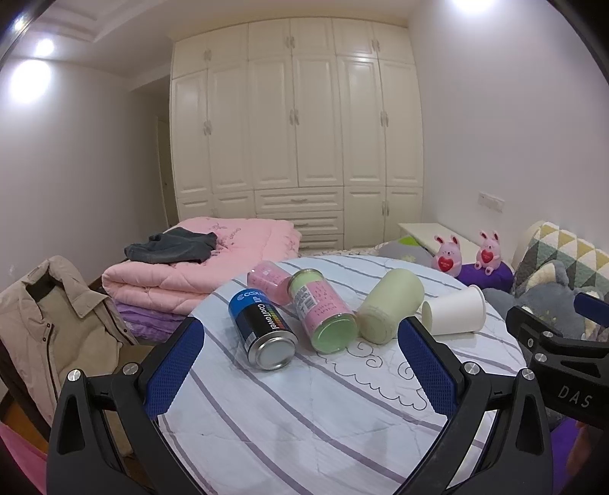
Input: Calculate the distance from the spot at pixel (393, 99) to the spot at pixel (133, 148). (Unit: centimeters)
Output: 320cm
Input: Of the spot at pixel (204, 293) and the spot at pixel (423, 428), which has the smaller depth?
Output: the spot at pixel (423, 428)
Input: How far off is the spot at pixel (133, 148) from whoever took this picture in centimeters?
Output: 240cm
Input: I'm wondering how far the spot at pixel (238, 58) is from the spot at pixel (423, 428). (Unit: centimeters)
Output: 245cm
Input: Can you tell me whether the spot at pixel (466, 197) or the spot at pixel (238, 58) is closer to the camera?
Output: the spot at pixel (466, 197)
Input: What's the camera depth reading for the spot at pixel (356, 201) in centimeters?
Output: 203cm
Input: Need depth of the spot at pixel (393, 99) from the camera. (Unit: centimeters)
Output: 167cm
